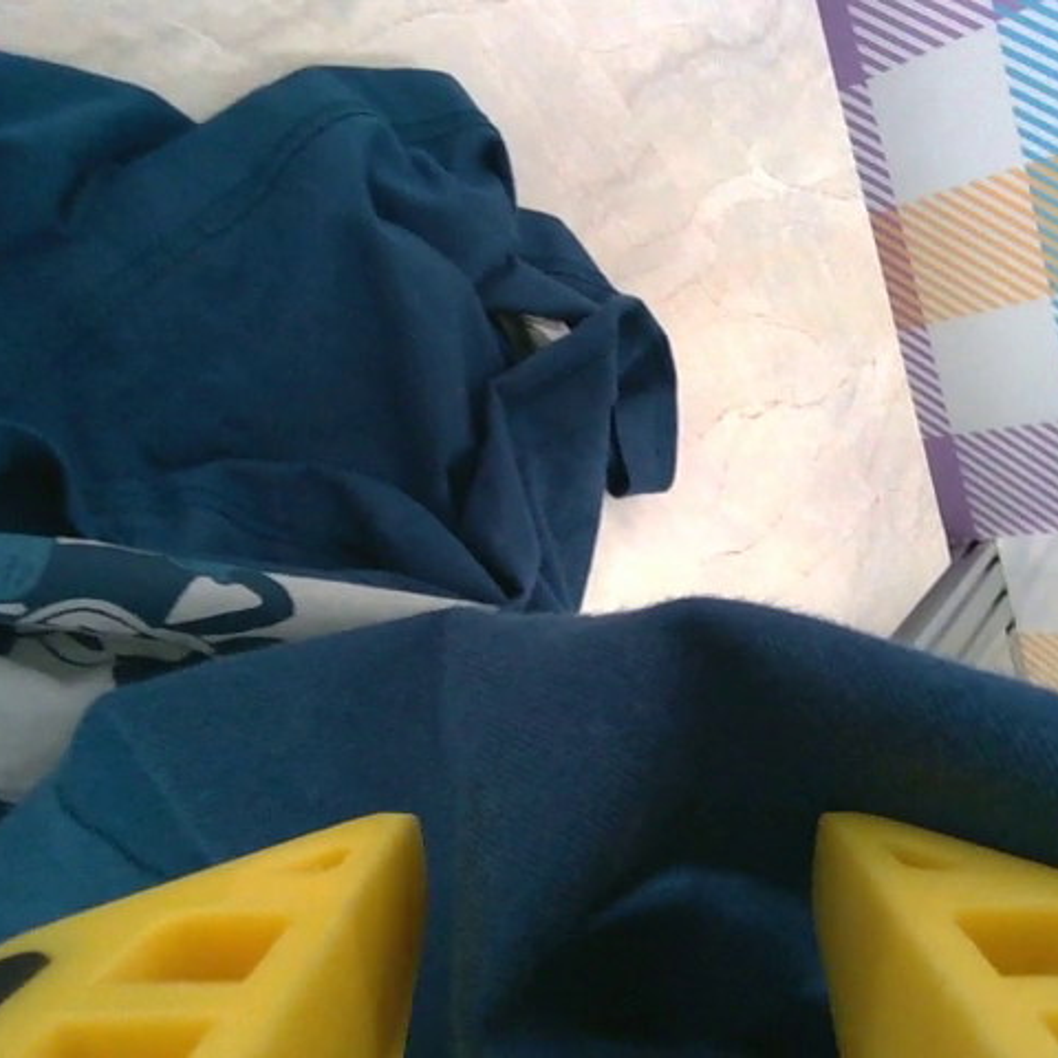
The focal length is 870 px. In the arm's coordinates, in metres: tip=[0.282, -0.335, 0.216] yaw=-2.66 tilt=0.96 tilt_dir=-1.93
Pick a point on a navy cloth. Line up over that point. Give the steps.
Navy cloth: pixel (620, 781)
Where the gripper would land: (618, 859)
Offset right in the image ≈ -0.004 m
Offset up in the image ≈ 0.009 m
Image right, in the arm's axes = (cos(yaw), sin(yaw)) = (cos(-2.66), sin(-2.66)) = (-0.886, -0.463)
Image up, in the arm's axes = (-sin(yaw), cos(yaw)) = (0.463, -0.886)
Move = offset right × image right + offset up × image up = -0.004 × (-0.886, -0.463) + 0.009 × (0.463, -0.886) = (0.008, -0.006) m
Target = tip + move = (0.282, -0.335) + (0.008, -0.006) = (0.290, -0.341) m
Length of the move = √(0.008² + (-0.006)²) = 0.010 m
Lined up before the move (within 0.02 m)? 0.010 < 0.02, so yes
